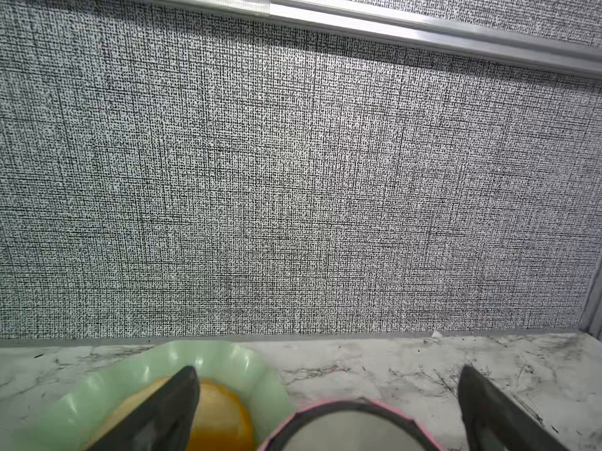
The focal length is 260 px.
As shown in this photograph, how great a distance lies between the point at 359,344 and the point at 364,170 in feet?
0.919

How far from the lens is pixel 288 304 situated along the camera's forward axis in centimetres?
48.3

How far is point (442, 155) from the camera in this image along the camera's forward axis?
1.413ft

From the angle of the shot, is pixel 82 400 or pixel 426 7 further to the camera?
pixel 426 7

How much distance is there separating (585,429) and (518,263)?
26.4 centimetres

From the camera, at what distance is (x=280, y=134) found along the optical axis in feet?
1.350

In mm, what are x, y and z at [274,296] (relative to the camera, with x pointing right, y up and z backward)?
(-46, -122, -478)

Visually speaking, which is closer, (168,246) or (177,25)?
(177,25)

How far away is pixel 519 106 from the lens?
41.2 cm

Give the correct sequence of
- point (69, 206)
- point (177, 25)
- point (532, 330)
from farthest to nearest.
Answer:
point (532, 330), point (69, 206), point (177, 25)

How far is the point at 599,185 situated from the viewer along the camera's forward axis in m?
0.447

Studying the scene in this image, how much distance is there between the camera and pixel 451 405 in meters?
0.332

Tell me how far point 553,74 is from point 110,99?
683mm

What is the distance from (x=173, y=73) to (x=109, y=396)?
37.8cm

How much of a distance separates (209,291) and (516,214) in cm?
58.1

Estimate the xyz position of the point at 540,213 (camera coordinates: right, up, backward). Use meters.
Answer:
(0.458, 0.021, -0.460)

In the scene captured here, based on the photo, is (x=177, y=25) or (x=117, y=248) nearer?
(x=177, y=25)

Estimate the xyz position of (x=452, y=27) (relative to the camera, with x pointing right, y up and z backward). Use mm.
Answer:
(213, 262, -353)

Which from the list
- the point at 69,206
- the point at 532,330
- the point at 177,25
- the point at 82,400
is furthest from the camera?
the point at 532,330

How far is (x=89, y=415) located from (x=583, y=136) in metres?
0.798

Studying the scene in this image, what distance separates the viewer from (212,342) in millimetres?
338

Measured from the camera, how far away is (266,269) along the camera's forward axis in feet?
1.533

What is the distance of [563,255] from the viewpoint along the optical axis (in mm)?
481
